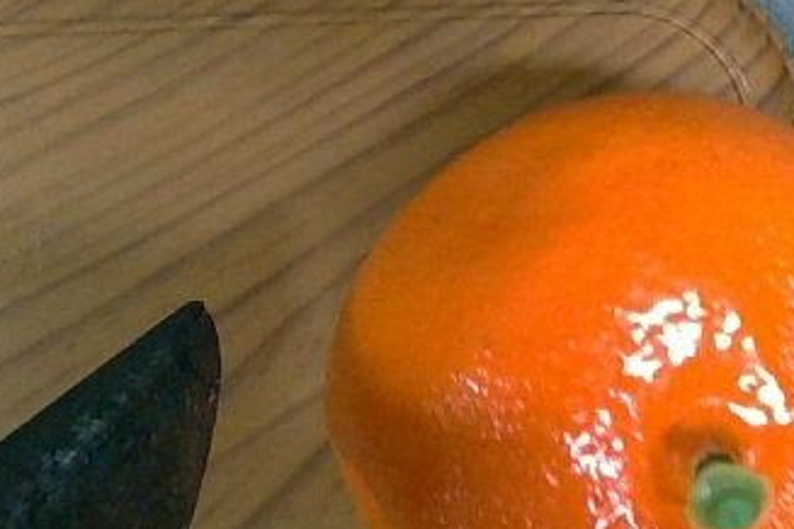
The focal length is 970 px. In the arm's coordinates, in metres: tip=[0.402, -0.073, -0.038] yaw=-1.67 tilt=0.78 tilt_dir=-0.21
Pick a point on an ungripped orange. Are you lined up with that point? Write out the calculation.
Ungripped orange: pixel (649, 408)
Spot straight below the gripper: (623, 343)
Offset right in the picture ≈ 0.001 m
Offset up in the picture ≈ -0.007 m
Picture right, in the arm's axes = (cos(yaw), sin(yaw)) = (cos(-1.67), sin(-1.67)) = (-0.099, -0.995)
Picture up, in the arm's axes = (-sin(yaw), cos(yaw)) = (0.995, -0.099)
Move = offset right * picture right + offset up * picture up = 0.001 * (-0.099, -0.995) + (-0.007) * (0.995, -0.099) = (-0.007, 0.000) m
Goal = tip + move = (0.402, -0.073) + (-0.007, 0.000) = (0.395, -0.073) m
Distance to move = sqrt((-0.007)^2 + 0.000^2) = 0.007 m
Lined up (within 0.02 m)? 0.007 < 0.02, so yes
